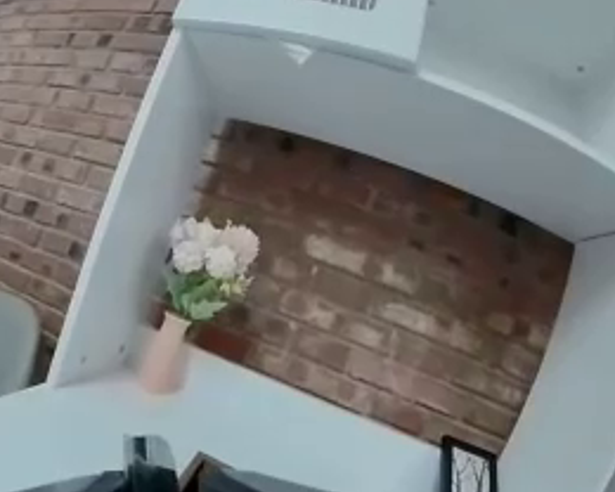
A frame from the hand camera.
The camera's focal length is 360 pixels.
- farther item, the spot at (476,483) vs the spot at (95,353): The spot at (476,483)
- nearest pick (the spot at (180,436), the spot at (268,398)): The spot at (180,436)
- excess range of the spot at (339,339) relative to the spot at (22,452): 19 inches
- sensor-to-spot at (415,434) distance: 26 inches
